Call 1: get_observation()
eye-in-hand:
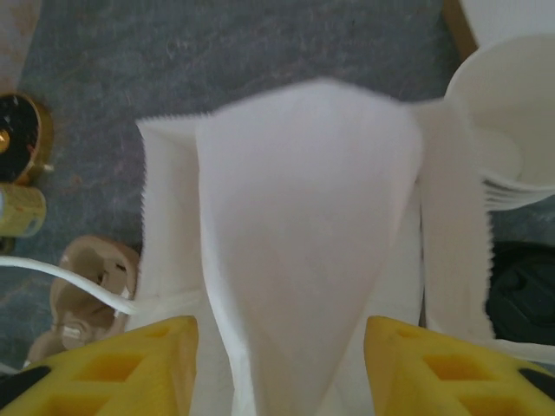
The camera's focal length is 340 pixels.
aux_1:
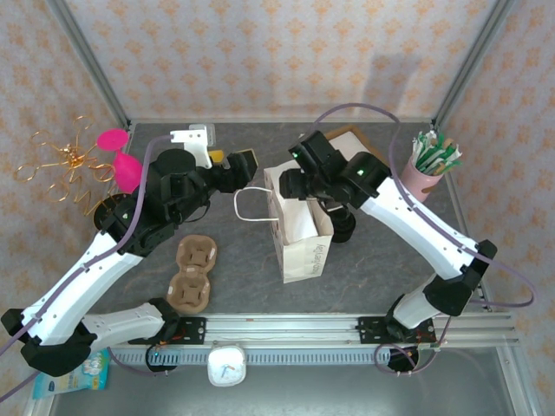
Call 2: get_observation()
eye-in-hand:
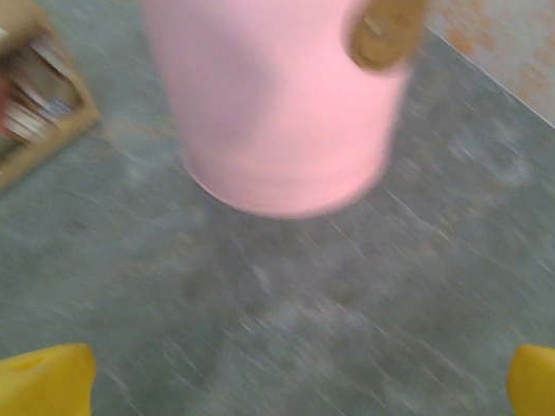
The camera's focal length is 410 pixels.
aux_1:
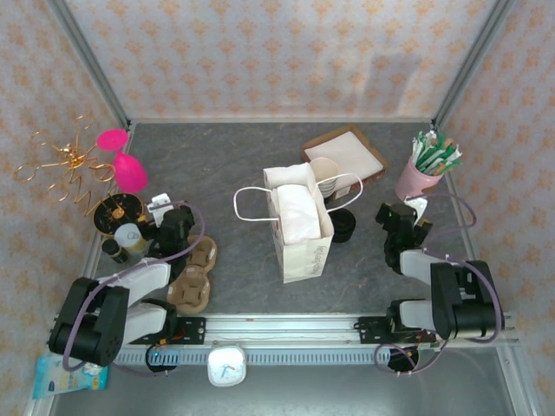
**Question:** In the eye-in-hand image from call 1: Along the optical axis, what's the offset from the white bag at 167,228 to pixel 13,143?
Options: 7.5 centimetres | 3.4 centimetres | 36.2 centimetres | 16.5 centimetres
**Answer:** 36.2 centimetres

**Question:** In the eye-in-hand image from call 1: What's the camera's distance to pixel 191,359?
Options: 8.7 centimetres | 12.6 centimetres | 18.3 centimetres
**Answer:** 8.7 centimetres

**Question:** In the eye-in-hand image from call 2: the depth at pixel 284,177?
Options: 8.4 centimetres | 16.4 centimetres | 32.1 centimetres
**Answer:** 16.4 centimetres

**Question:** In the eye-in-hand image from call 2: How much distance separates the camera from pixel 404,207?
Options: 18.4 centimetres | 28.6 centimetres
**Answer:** 18.4 centimetres

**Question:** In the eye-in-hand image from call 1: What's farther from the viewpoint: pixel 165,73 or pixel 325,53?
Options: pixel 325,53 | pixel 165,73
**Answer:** pixel 165,73

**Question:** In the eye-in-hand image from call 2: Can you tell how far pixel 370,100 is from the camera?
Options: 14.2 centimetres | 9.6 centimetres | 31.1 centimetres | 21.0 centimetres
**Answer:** 14.2 centimetres

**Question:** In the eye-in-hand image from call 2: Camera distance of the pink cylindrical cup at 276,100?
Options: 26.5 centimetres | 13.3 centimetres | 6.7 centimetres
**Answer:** 13.3 centimetres

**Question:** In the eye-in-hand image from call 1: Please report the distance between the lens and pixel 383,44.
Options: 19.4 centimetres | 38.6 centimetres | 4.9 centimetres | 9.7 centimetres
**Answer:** 38.6 centimetres

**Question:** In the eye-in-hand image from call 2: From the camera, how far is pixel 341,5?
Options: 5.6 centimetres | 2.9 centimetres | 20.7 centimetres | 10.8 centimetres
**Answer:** 10.8 centimetres

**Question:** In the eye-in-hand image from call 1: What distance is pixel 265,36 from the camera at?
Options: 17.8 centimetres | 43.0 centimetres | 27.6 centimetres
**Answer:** 43.0 centimetres

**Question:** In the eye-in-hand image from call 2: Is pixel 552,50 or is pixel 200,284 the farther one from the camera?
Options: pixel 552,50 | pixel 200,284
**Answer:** pixel 552,50

